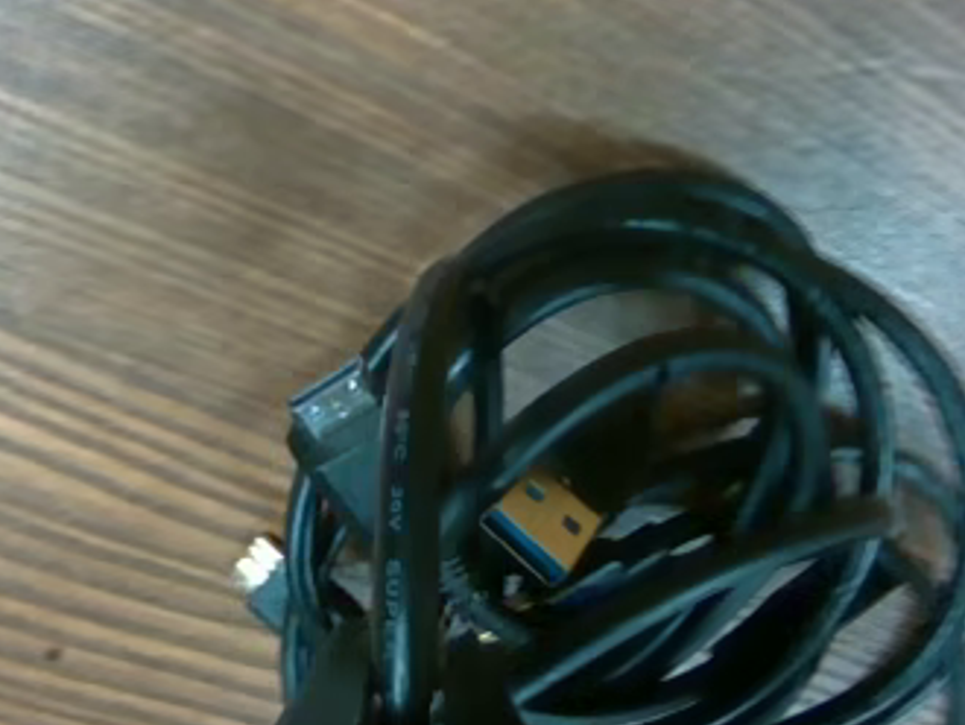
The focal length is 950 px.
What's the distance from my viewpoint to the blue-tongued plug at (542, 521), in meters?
Maybe 0.161 meters.
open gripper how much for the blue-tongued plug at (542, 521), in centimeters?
Around 1.7 centimeters, I'd say.
